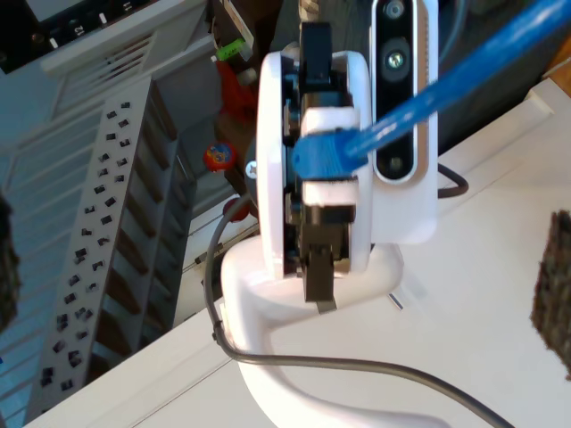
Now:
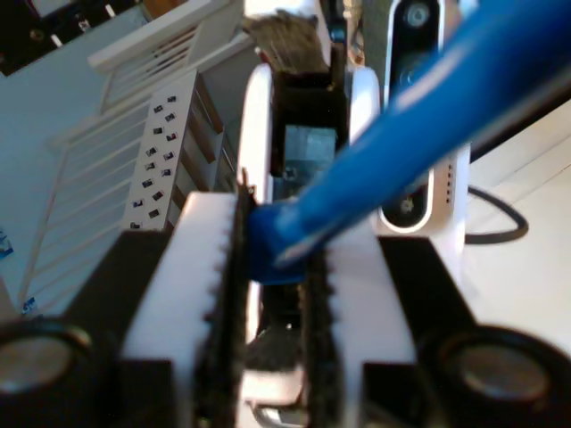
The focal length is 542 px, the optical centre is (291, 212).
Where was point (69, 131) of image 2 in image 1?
[18, 136]
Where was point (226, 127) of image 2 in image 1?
[180, 134]
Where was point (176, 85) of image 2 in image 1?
[130, 91]
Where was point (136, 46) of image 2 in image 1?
[90, 52]
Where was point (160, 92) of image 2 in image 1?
[113, 98]
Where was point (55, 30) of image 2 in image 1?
[52, 34]
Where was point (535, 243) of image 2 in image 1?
[476, 244]
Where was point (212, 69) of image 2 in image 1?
[167, 77]
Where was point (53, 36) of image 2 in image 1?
[51, 39]
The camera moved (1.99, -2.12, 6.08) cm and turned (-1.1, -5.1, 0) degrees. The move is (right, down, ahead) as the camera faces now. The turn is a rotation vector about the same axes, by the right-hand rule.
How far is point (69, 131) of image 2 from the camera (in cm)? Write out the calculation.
In image 1: (18, 136)
Lens distortion: small
Without the rotation = (18, 136) rotated by (1.1, 5.1, 0) degrees = (75, 129)
Parallax in x = 75 - 69 = 6 px, too small to triangulate
Estimated depth: about 316.3 cm
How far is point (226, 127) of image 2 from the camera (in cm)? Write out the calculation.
In image 1: (180, 134)
Lens distortion: small
Without the rotation = (180, 134) rotated by (1.1, 5.1, 0) degrees = (229, 125)
Parallax in x = 229 - 226 = 3 px, too small to triangulate
Estimated depth: about 394.8 cm
